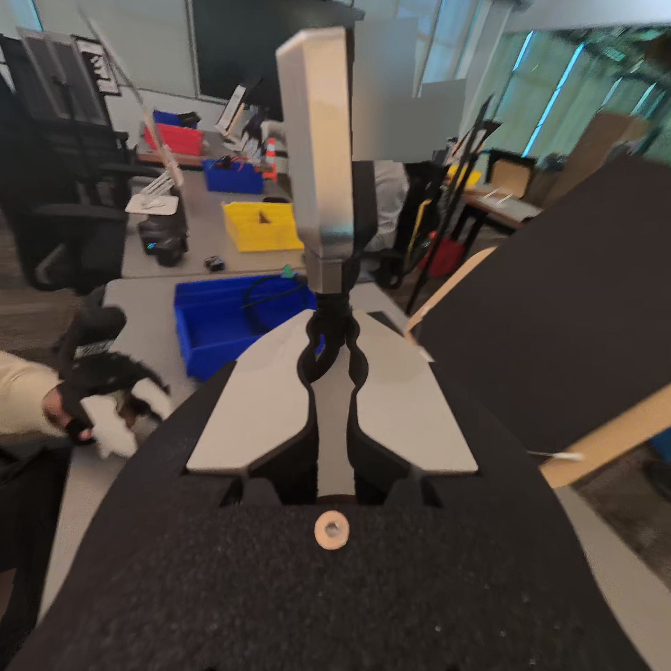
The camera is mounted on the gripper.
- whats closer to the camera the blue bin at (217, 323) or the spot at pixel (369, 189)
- the spot at pixel (369, 189)
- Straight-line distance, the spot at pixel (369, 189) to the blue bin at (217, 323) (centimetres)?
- Straight line: 66.5 cm.
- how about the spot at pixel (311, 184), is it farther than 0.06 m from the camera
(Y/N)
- Y
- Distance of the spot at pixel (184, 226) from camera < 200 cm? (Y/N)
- Y
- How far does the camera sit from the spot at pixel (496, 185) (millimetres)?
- Estimated at 2498 mm.
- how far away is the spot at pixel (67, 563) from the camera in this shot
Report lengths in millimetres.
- 326 mm.
